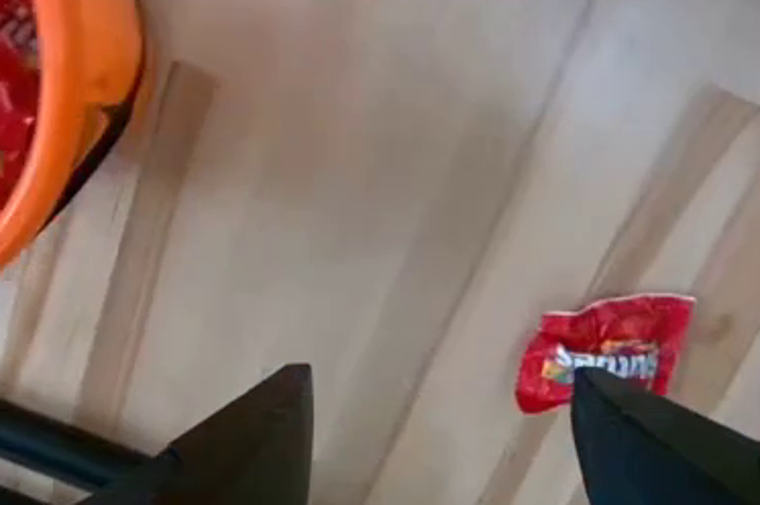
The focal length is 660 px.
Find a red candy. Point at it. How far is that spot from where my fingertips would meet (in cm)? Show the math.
Where the fingertips would meet: pixel (446, 394), depth ≈ 11.0 cm
Red candy: pixel (620, 337), depth ≈ 30.5 cm
Forward = object depth - fingertip depth = 30.5 - 11.0 = 19.5 cm
Right of the fingertips ≈ 9.9 cm
Down from the fingertips ≈ 0.8 cm
Distance = sqrt(forward^2 + right^2 + down^2) = sqrt(19.5^2 + 9.9^2 + 0.8^2) = 21.9 cm
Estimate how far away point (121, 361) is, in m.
0.344
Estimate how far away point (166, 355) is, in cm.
34.1
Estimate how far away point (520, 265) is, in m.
0.315
